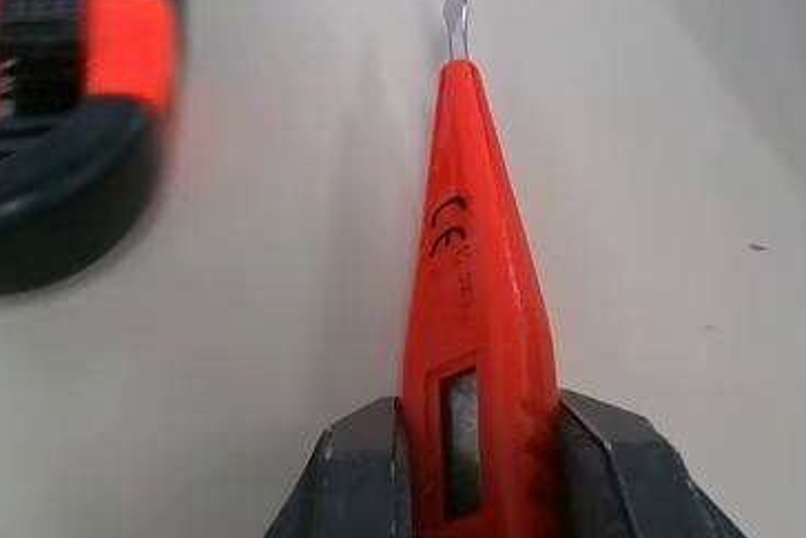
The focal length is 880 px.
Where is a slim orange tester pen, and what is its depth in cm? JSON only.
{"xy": [463, 313], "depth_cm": 9.3}
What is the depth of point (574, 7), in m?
0.145
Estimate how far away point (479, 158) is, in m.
0.106
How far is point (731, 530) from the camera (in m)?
0.071
